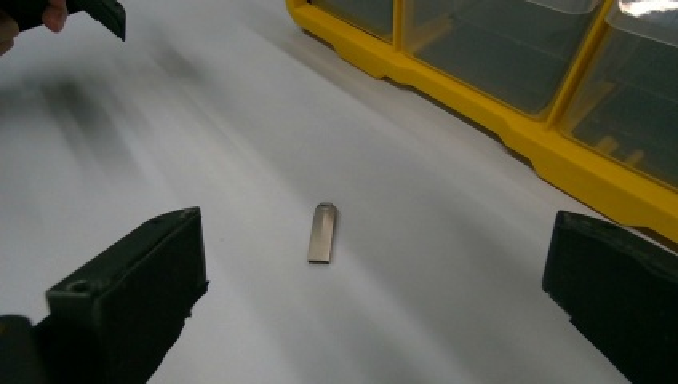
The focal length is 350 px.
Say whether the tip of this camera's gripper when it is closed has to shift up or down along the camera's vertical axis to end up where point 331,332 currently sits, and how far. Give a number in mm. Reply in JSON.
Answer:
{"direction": "down", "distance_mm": 61}

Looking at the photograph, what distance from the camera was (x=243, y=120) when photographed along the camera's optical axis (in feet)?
0.896

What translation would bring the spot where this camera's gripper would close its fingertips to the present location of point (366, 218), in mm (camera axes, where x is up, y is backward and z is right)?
(-9, -93, 8)

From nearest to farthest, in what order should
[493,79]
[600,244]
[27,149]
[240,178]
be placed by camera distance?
[600,244] → [493,79] → [240,178] → [27,149]

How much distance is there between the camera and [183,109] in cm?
29.1

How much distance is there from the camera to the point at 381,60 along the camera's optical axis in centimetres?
26.5

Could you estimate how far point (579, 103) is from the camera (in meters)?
0.178

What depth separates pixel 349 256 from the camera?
191 mm

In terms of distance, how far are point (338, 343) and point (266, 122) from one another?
0.172m

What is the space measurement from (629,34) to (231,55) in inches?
11.93

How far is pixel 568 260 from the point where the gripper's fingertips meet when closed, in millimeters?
56

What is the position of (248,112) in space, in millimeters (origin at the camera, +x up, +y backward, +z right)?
(63, -278, -72)

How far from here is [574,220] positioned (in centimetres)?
8.1

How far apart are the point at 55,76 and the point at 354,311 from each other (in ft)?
1.258

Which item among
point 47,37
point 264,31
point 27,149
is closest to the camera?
point 27,149

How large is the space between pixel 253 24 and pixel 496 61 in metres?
0.266

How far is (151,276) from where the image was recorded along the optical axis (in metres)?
0.066

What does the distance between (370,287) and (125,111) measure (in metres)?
0.262

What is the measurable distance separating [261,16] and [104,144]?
211 millimetres

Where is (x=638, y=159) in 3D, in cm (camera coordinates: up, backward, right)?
(1.6, -17.2, 14.9)

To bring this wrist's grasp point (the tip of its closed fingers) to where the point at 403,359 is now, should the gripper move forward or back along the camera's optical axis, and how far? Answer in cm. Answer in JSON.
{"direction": "forward", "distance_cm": 4.4}

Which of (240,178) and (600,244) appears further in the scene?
(240,178)

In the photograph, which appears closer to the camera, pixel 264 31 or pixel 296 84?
pixel 296 84

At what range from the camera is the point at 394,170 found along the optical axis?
0.738 feet

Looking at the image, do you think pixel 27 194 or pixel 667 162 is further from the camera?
pixel 27 194

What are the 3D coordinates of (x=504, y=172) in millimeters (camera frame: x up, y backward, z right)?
(12, -215, 103)

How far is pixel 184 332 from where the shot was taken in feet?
0.576
